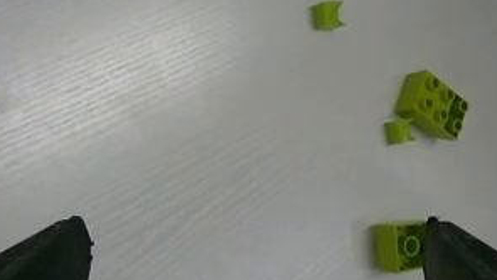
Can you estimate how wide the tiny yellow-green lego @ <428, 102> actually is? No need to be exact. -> 52mm.
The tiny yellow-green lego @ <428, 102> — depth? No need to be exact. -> 458mm.
